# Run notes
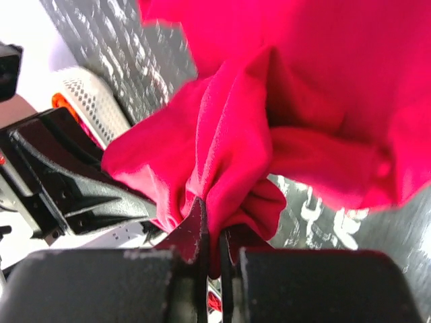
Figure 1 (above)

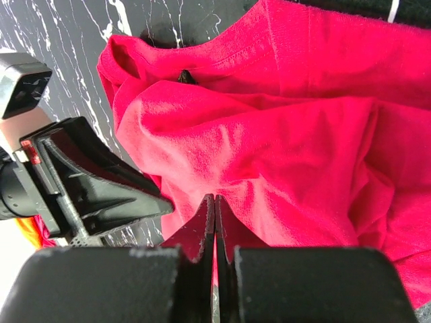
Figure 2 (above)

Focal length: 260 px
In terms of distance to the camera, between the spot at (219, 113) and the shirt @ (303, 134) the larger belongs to the spot at (219, 113).
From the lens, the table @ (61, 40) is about 307 mm away.
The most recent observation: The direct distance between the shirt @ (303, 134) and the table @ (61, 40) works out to 320 mm.
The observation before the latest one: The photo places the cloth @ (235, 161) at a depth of 113 mm.
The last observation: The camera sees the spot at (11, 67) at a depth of 184 mm.
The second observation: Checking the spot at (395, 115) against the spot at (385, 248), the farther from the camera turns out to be the spot at (385, 248).
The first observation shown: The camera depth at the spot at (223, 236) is 86 mm.
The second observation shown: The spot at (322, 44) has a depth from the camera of 112 mm.
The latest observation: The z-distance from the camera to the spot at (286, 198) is 122 mm.
